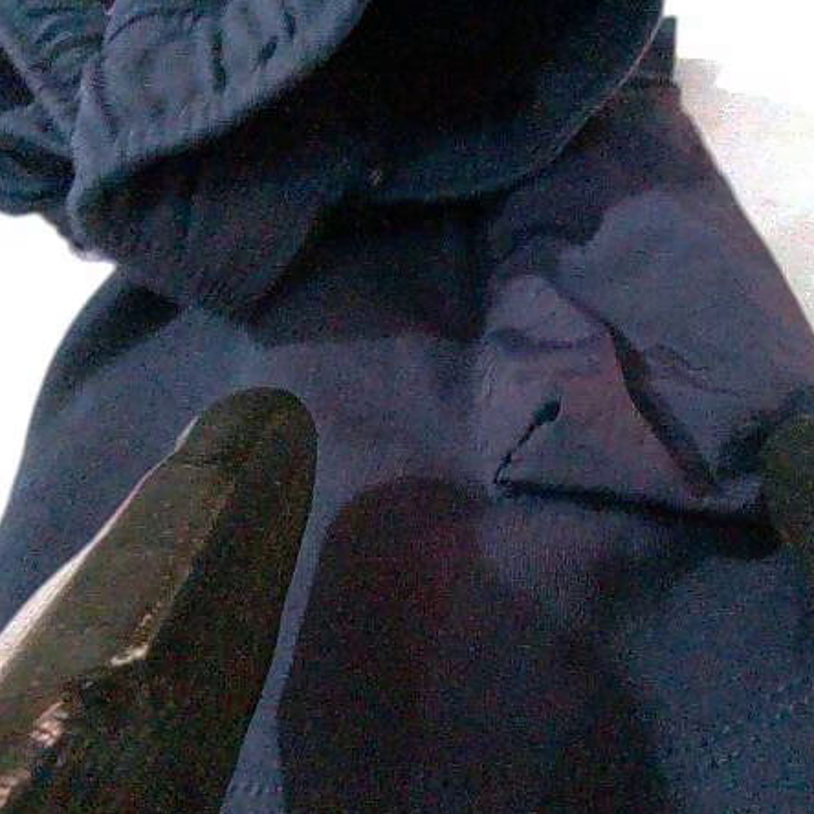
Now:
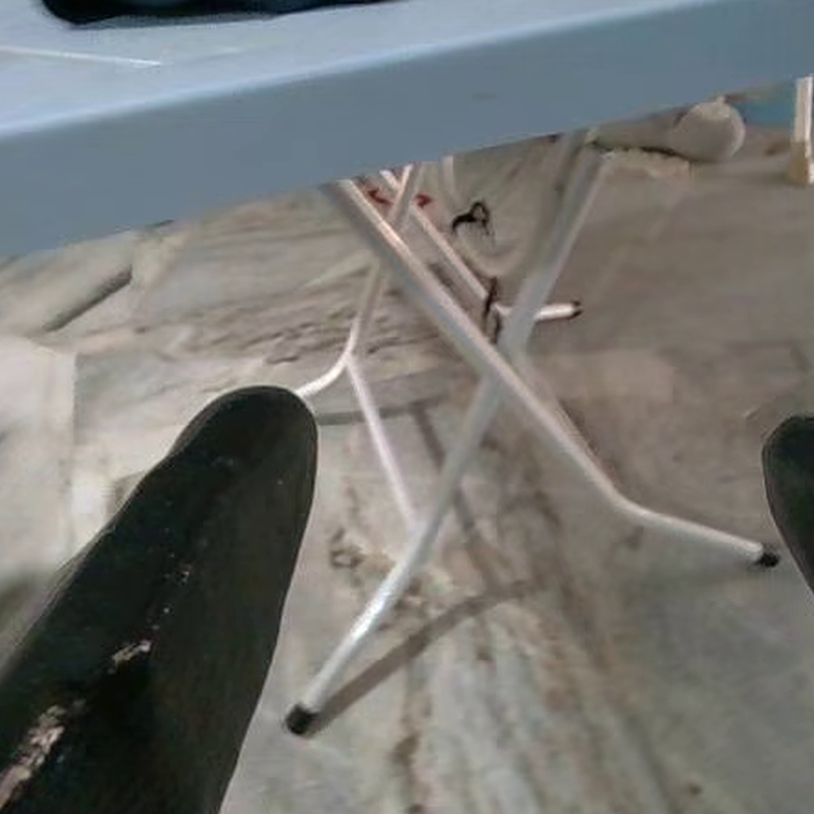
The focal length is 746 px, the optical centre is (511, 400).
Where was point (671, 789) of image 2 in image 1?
out of view
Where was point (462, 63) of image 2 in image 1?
out of view
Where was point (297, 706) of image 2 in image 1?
out of view
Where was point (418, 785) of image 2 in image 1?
out of view
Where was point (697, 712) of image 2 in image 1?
out of view
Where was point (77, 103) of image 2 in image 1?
out of view
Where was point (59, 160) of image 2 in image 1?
out of view
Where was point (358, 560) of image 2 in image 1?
out of view
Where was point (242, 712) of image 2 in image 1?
on the gripper
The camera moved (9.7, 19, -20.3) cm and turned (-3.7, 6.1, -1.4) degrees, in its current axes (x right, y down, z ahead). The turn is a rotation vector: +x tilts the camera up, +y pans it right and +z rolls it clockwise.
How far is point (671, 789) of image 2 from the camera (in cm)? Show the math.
In image 1: out of view, so can't triangulate
Depth ≈ 77.7 cm
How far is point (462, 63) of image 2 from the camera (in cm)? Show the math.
In image 1: out of view, so can't triangulate
Depth ≈ 25.1 cm
